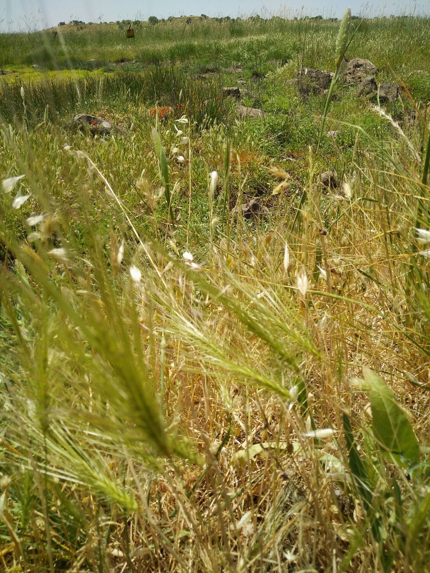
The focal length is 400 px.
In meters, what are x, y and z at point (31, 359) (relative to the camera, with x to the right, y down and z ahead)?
(-0.27, 0.11, 0.58)

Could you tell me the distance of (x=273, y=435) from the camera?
814 millimetres

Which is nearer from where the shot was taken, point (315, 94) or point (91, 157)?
point (91, 157)

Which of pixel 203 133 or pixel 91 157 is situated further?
pixel 203 133

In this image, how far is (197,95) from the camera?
4.75 m

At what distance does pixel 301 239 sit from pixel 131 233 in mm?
582

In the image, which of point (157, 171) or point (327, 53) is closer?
point (157, 171)

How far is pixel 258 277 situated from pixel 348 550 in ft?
2.31

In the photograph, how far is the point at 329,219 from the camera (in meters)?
2.24

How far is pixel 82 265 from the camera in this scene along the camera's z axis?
79 cm

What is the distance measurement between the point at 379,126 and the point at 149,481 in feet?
12.4

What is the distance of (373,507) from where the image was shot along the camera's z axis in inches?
21.3

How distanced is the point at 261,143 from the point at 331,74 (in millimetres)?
3324

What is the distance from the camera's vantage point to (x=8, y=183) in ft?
2.10

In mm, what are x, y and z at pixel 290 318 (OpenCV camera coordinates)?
(129, 56, 686)

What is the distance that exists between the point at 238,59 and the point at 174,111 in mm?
6067

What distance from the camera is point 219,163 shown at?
118 inches

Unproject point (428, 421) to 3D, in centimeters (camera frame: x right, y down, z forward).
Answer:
(39, 25, 73)

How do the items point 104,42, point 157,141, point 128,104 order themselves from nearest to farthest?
point 157,141
point 128,104
point 104,42

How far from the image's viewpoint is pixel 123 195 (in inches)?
92.0

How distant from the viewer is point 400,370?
866 millimetres

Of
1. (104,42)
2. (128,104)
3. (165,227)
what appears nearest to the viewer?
(165,227)

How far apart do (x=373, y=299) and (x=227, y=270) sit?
2.33 feet
